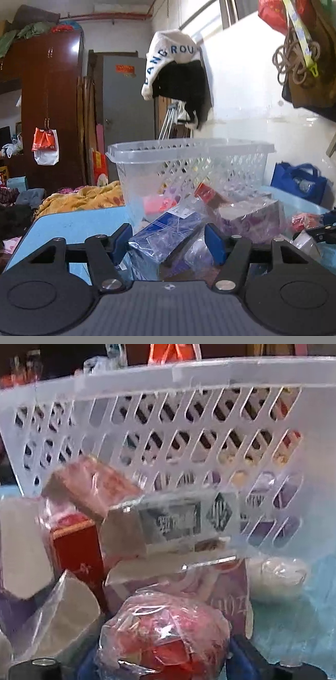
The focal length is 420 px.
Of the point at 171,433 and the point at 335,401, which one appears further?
the point at 171,433

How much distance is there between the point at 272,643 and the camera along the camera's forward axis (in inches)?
7.71

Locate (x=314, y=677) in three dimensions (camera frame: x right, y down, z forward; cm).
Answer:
(3.3, 3.6, 8.5)

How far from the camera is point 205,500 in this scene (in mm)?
217

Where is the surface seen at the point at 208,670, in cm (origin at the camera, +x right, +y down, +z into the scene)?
(1.1, 4.4, 11.1)

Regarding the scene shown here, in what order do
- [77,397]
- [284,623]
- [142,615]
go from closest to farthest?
[142,615] < [284,623] < [77,397]

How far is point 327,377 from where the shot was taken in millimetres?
199

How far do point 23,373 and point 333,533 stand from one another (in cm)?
325.7

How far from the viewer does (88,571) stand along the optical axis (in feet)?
0.687

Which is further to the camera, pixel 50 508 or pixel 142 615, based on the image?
pixel 50 508

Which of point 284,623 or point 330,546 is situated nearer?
point 284,623

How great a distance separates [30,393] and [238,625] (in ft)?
0.641

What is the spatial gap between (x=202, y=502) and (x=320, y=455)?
3.04 inches

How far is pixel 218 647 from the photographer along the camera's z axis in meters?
0.116

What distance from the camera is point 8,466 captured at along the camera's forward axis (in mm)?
1284

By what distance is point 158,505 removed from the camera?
202 mm

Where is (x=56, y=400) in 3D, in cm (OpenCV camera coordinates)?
(-7.0, -7.1, 25.6)

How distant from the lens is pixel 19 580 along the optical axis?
17.5 cm

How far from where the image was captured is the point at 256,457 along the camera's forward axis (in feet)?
0.794

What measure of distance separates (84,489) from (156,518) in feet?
0.204

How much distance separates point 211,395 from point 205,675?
0.163m

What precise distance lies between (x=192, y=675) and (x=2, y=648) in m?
0.072

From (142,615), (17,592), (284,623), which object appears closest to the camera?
(142,615)
